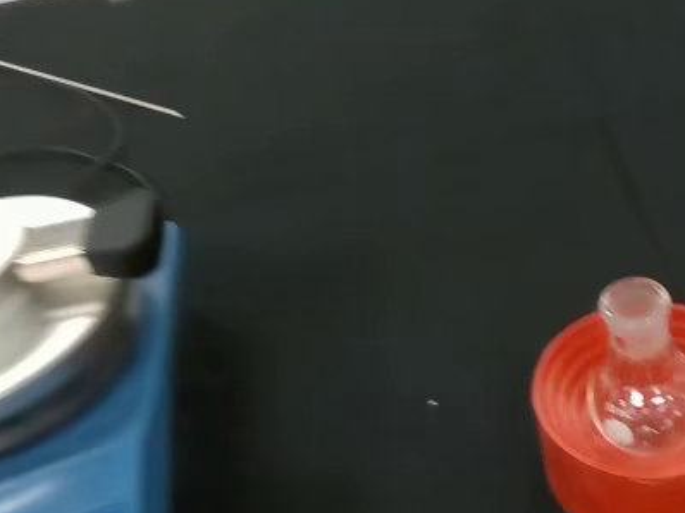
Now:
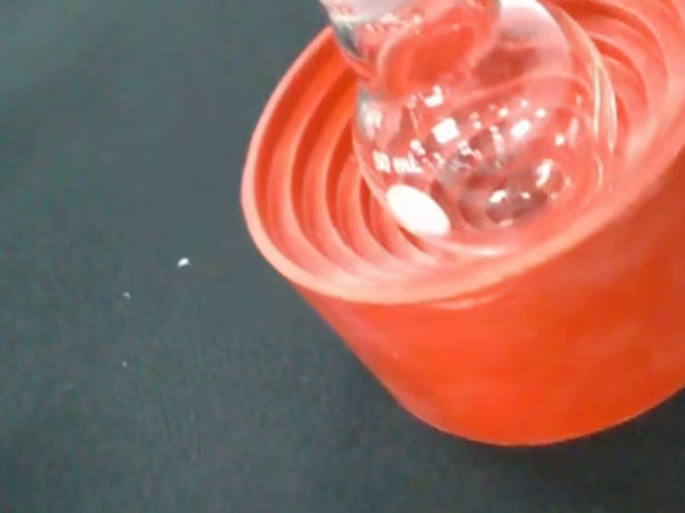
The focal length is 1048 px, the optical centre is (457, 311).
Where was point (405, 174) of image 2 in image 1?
[618, 415]
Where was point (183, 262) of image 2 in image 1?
[430, 402]
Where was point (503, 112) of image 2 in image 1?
[667, 402]
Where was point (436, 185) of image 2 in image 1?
[631, 425]
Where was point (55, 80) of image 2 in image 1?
[333, 258]
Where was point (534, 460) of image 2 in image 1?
out of view
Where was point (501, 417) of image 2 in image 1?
out of view
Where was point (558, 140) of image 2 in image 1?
out of view
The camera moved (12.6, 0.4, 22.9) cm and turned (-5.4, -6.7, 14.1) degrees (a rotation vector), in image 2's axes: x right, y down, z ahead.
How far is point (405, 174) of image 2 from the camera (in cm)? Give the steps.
Match in image 1: (618, 415)
Lens distortion: small
Without the rotation = (618, 415) rotated by (5.4, 6.7, -14.1) degrees = (753, 260)
Shift in x = 753 - 405 = 348 px
Pixels from centre = 753 - 457 = 296 px
Depth = (focal length · move right - pixels from centre · move ahead) / shift = (1048 · 12.6 - 296 · 22.9) / 348 = (13204.8 - 6778.4) / 348 = 6426.4 / 348 = 18.5 cm
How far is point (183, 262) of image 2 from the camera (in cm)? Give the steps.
Match in image 1: (430, 402)
Lens distortion: small
Without the rotation = (430, 402) rotated by (5.4, 6.7, -14.1) degrees = (562, 293)
Shift in x = 562 - 183 = 379 px
Pixels from centre = 562 - 457 = 105 px
Depth = (focal length · move right - pixels from centre · move ahead) / shift = (1048 · 12.6 - 105 · 22.9) / 379 = (13204.8 - 2404.5) / 379 = 10800.3 / 379 = 28.5 cm
